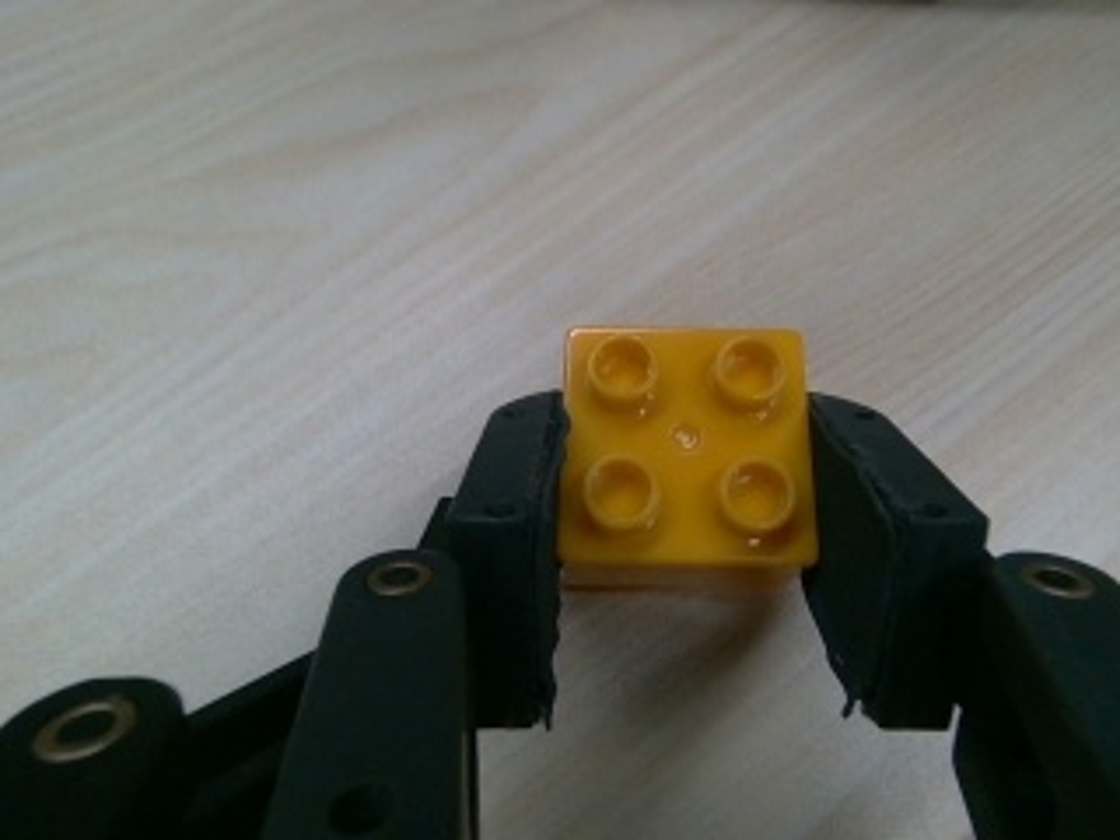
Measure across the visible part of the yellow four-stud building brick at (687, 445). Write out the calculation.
True span ~ 3.0 cm
Opposite edges: (687, 330), (687, 579)
Span in the image = 579 - 330 = 249 px
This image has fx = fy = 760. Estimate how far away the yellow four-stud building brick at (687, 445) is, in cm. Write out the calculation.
Distance = focal length * true span / span in the image = 760 * 3.0 / 249 = 9.2 cm
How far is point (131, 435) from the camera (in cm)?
12.3
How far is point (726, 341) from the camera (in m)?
0.093
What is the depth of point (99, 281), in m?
0.135
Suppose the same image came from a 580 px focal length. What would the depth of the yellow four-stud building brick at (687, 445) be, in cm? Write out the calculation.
Distance = focal length * true span / span in the image = 580 * 3.0 / 249 = 7.0 cm
